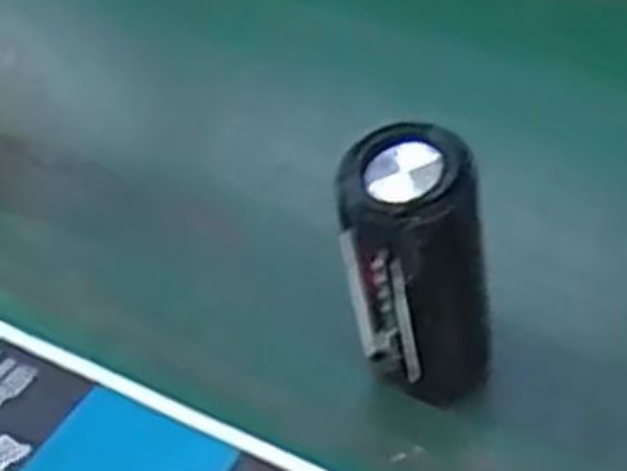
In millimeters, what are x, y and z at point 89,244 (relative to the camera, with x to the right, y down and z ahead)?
(-139, 6, 684)

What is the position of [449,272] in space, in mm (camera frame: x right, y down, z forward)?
(64, 17, 491)

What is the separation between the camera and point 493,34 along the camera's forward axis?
734 mm

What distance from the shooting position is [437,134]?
1.545 ft

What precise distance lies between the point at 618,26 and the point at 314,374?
1.131ft

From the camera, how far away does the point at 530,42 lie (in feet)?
2.40

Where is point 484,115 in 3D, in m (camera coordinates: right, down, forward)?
(0.112, -0.078, 0.687)

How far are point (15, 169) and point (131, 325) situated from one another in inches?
6.80

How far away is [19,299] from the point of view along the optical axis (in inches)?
24.59

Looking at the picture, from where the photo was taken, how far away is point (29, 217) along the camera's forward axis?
27.74 inches

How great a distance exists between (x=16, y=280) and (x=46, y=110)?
0.18 metres

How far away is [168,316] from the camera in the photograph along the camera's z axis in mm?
632

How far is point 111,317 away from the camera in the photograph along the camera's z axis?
625mm

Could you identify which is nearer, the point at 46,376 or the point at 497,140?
the point at 46,376

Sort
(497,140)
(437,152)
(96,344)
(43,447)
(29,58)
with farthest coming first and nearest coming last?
(29,58) → (497,140) → (96,344) → (43,447) → (437,152)

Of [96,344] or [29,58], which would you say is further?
[29,58]

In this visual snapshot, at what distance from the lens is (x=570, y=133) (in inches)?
27.05

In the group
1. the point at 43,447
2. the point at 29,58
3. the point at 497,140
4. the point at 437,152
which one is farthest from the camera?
the point at 29,58

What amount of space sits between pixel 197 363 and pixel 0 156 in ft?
0.76

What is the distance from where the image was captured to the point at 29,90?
794 millimetres

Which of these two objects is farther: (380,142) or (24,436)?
(24,436)

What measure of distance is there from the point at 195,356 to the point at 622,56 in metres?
0.36

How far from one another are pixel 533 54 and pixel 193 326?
11.85 inches
